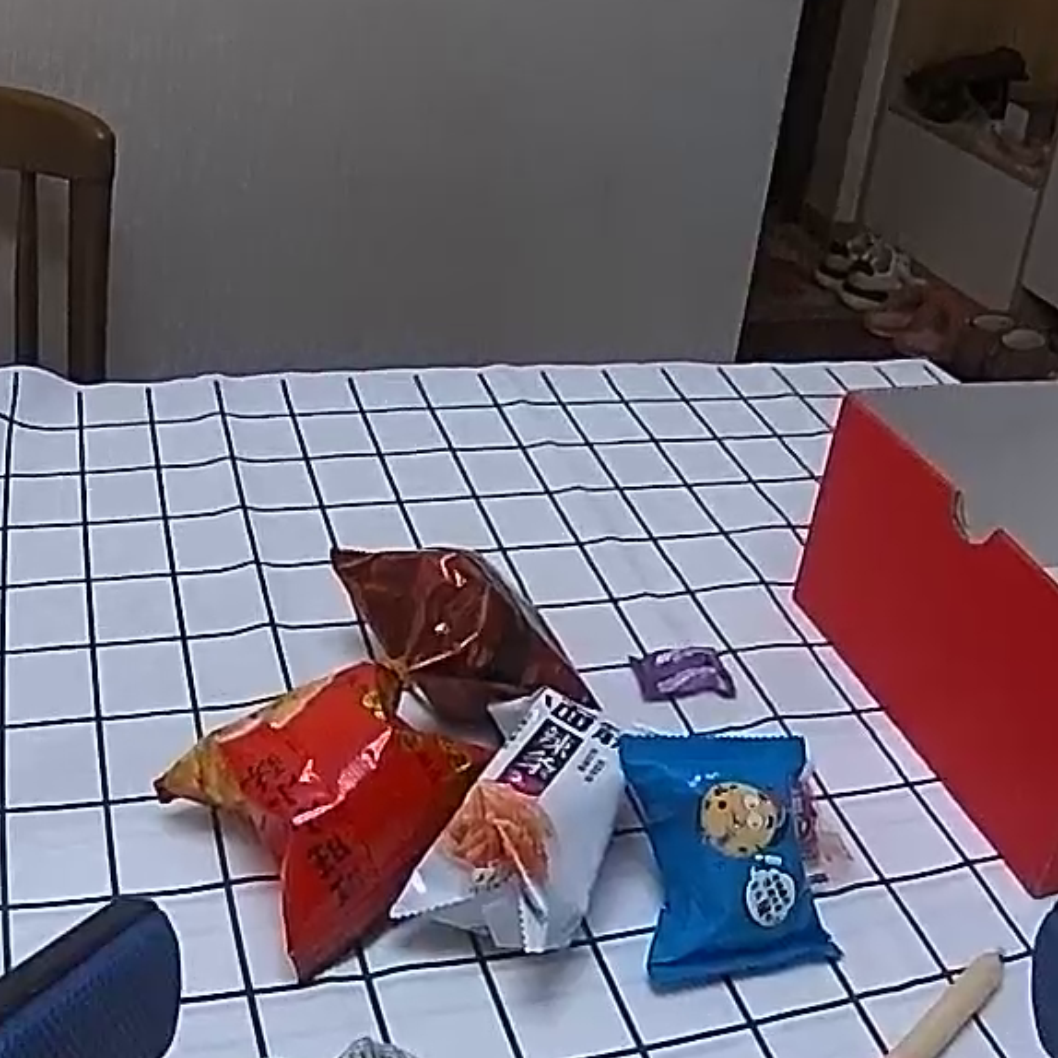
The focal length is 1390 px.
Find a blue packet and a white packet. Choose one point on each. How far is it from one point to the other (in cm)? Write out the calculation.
Blue packet: pixel (723, 858), depth ~ 42.4 cm
White packet: pixel (522, 848), depth ~ 40.4 cm
Gap across the image ~ 6.2 cm
Depth gap = 42.4 - 40.4 = 2.0 cm
Distance = sqrt(gap across the image**2 + depth gap**2) = sqrt(6.2**2 + 2.0**2) = 6.5 cm
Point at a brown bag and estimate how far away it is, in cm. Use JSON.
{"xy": [452, 612], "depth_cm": 50.4}
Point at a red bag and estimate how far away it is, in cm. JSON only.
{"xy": [329, 797], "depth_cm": 40.3}
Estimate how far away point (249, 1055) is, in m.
0.38
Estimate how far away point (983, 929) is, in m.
0.46
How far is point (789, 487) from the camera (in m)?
0.71
